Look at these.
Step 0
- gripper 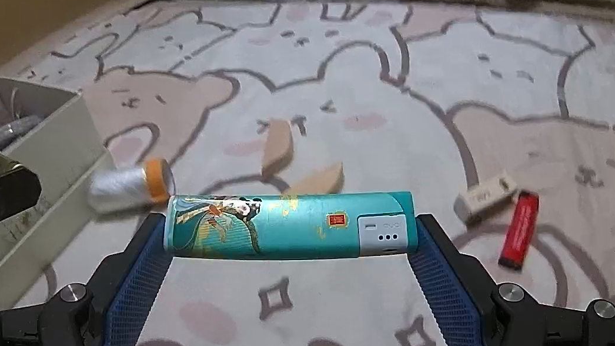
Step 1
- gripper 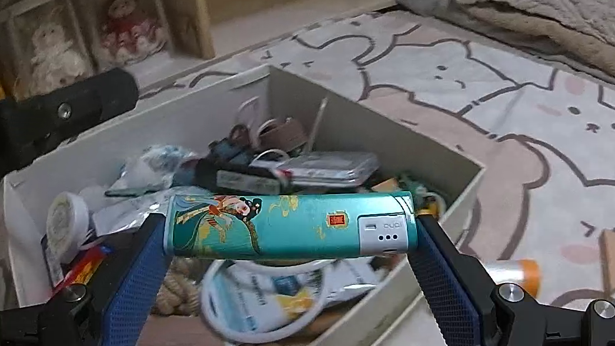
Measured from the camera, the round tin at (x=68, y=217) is 24 cm away.
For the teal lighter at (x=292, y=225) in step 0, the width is 2 cm.
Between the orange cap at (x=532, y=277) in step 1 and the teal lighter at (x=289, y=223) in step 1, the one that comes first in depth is the teal lighter.
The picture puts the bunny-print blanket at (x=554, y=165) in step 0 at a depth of 28 cm.
